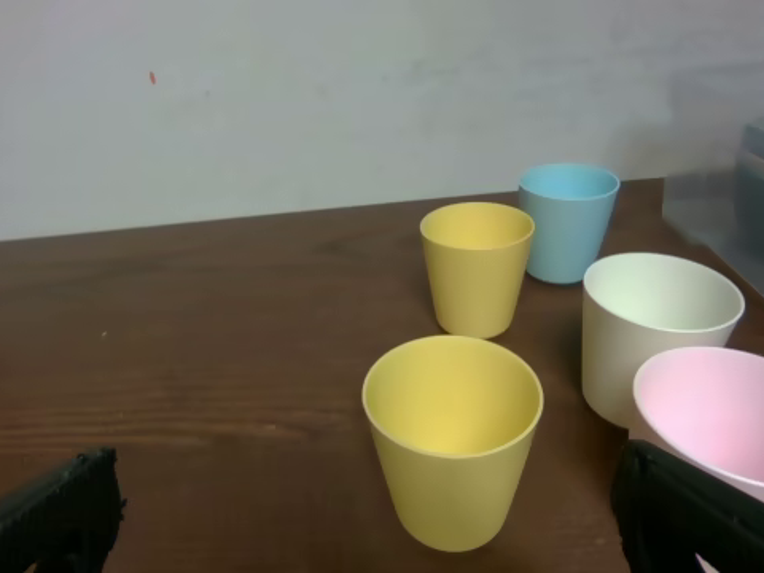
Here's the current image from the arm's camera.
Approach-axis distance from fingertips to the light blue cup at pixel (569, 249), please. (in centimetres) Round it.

31 centimetres

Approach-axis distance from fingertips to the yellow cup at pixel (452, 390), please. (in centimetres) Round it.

15 centimetres

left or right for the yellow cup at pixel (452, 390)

right

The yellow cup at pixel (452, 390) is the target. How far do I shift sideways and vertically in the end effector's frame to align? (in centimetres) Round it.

right: 5 centimetres, then down: 9 centimetres

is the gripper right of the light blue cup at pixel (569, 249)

no

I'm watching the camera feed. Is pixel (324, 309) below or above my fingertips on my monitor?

above

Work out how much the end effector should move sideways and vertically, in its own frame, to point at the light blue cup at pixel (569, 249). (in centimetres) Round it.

right: 17 centimetres, then down: 8 centimetres

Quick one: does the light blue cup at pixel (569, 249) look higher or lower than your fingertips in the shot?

higher

